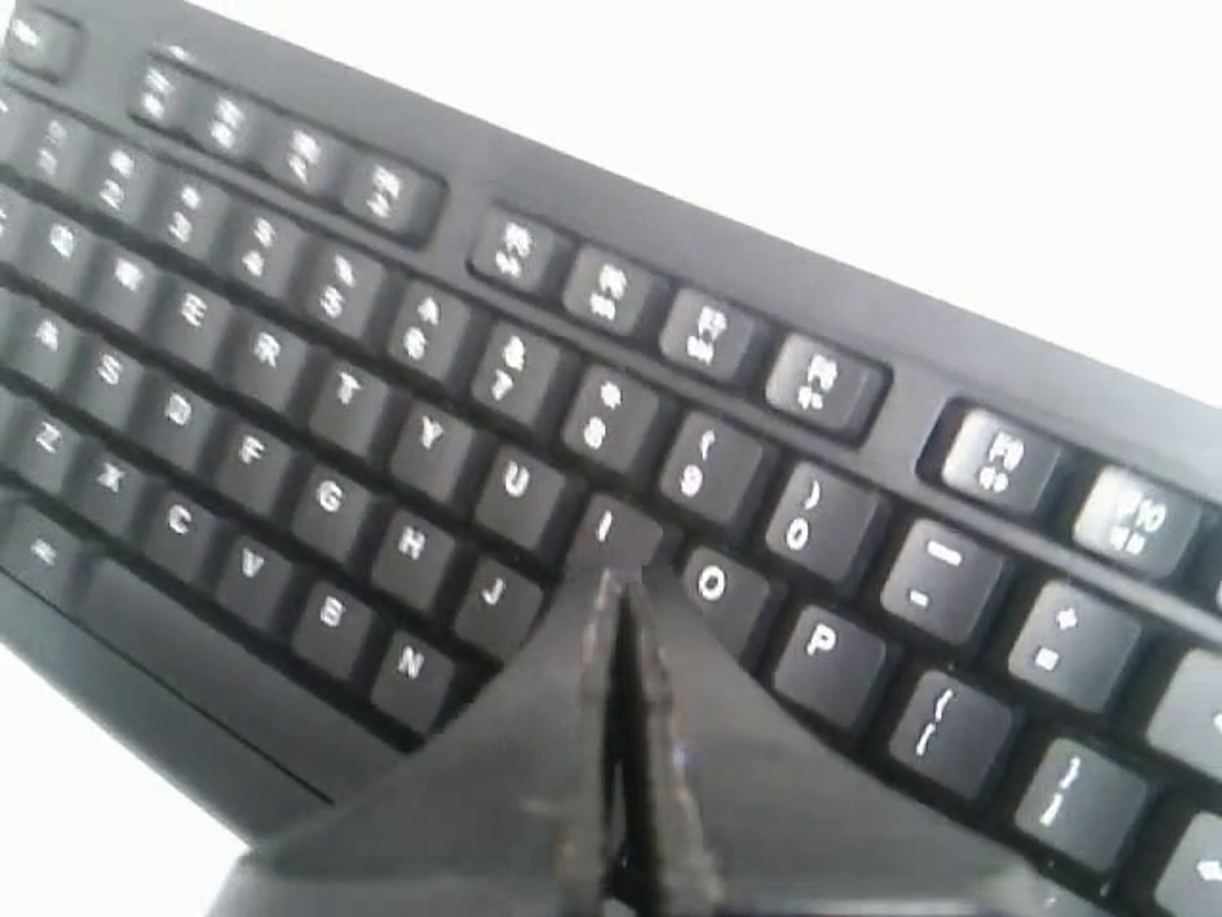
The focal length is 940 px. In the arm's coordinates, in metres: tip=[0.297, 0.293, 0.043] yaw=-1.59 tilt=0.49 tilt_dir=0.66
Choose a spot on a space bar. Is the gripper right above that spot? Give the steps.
Space bar: at (264, 707)
Spot straight below the gripper: (686, 629)
Error right in the image ≈ -0.084 m
Error up in the image ≈ -0.022 m
Image right, in the arm's axes = (cos(yaw), sin(yaw)) = (cos(-1.59), sin(-1.59)) = (-0.019, -1.000)
Image up, in the arm's axes = (-sin(yaw), cos(yaw)) = (1.000, -0.019)
Move = error right × image right + error up × image up = -0.084 × (-0.019, -1.000) + (-0.022) × (1.000, -0.019) = (-0.020, 0.084) m
Goal = tip + move = (0.297, 0.293) + (-0.020, 0.084) = (0.277, 0.377) m
Distance to move = √((-0.020)² + 0.084²) = 0.086 m
Lined up (within 0.02 m)? 0.086 ≥ 0.02, so no
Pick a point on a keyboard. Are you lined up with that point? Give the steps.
Keyboard: at (363, 363)
Spot straight below the gripper: (686, 629)
Error right in the image ≈ -0.064 m
Error up in the image ≈ 0.045 m
Image right, in the arm's axes = (cos(yaw), sin(yaw)) = (cos(-1.59), sin(-1.59)) = (-0.019, -1.000)
Image up, in the arm's axes = (-sin(yaw), cos(yaw)) = (1.000, -0.019)
Move = error right × image right + error up × image up = -0.064 × (-0.019, -1.000) + 0.045 × (1.000, -0.019) = (0.046, 0.063) m
Goal = tip + move = (0.297, 0.293) + (0.046, 0.063) = (0.343, 0.356) m
Distance to move = √(0.046² + 0.063²) = 0.078 m
Lined up (within 0.02 m)? 0.078 ≥ 0.02, so no
